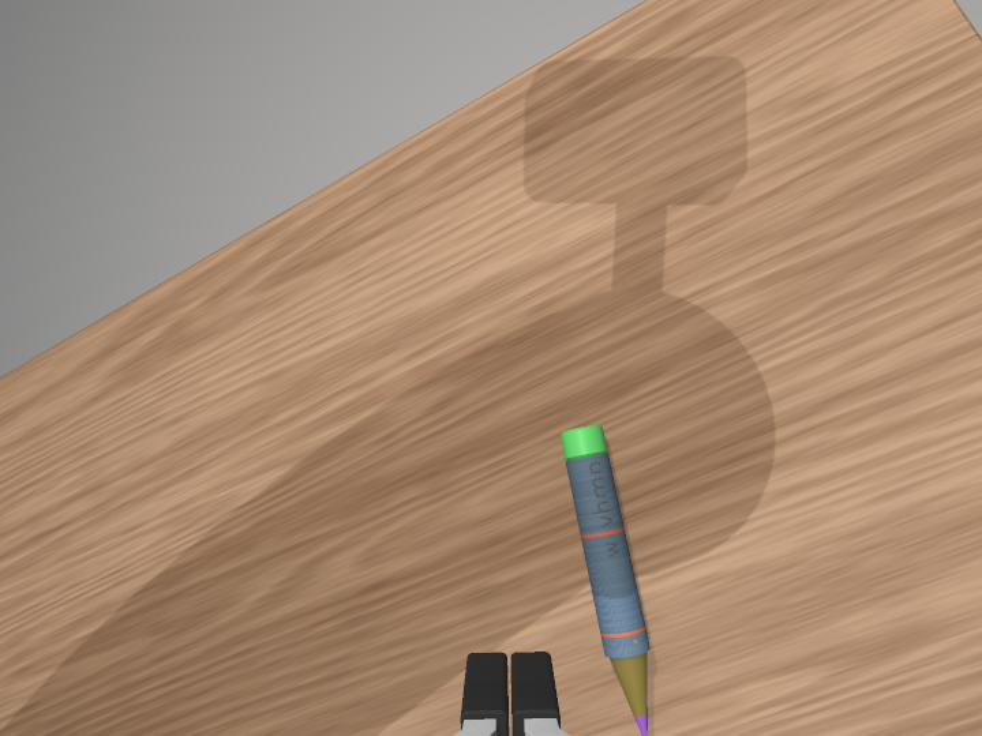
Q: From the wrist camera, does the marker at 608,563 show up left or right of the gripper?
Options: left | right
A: right
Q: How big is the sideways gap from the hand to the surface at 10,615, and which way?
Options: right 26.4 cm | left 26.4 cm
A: left 26.4 cm
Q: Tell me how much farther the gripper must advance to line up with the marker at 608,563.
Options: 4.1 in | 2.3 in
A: 4.1 in
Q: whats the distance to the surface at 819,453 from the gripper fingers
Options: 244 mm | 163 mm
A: 163 mm
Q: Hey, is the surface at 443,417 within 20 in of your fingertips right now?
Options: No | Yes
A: Yes
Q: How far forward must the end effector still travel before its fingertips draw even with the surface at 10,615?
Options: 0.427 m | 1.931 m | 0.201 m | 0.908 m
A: 0.201 m
